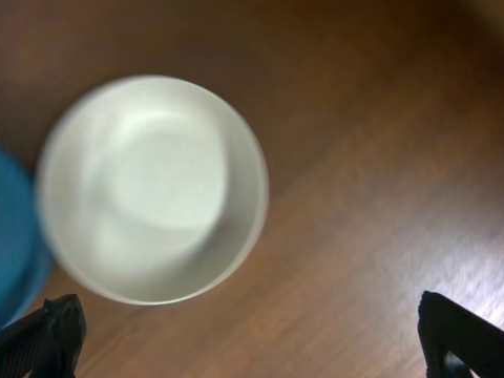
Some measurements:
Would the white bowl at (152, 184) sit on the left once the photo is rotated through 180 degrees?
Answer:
No
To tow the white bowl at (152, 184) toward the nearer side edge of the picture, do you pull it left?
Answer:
Yes
